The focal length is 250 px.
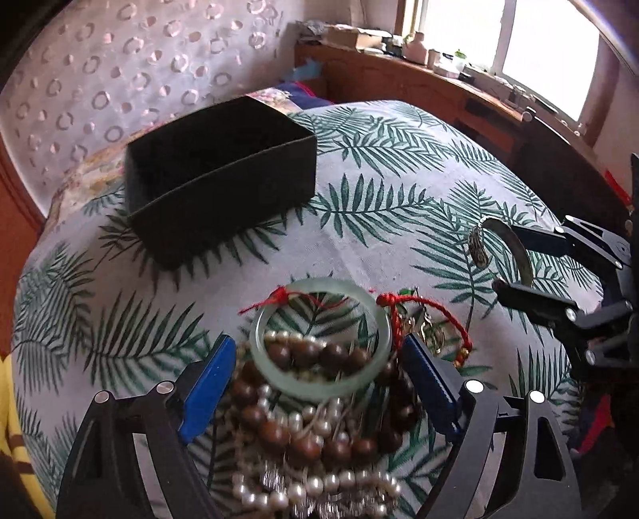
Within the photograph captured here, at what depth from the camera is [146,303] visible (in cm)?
13.4

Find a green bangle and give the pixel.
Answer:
(260, 334)

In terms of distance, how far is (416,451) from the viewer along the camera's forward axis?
97 millimetres

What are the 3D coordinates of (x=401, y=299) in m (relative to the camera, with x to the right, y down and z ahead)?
(0.046, 0.016, 0.133)

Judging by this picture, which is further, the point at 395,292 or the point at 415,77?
the point at 415,77

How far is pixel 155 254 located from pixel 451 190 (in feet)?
0.839

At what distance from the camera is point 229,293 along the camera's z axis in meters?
0.142

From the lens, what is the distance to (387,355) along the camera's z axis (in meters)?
0.108

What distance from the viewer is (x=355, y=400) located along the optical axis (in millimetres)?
112

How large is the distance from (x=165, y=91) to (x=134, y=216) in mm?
1946

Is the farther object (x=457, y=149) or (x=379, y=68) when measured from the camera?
(x=379, y=68)

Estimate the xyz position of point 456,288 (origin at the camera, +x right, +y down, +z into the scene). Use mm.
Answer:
(95, 11, 151)

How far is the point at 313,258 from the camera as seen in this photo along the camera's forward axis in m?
0.158

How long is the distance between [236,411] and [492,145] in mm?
1337

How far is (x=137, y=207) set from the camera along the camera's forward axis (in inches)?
4.90

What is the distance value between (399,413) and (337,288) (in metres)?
0.080

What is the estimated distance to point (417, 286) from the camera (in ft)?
0.494

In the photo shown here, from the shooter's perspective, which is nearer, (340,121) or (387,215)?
(387,215)
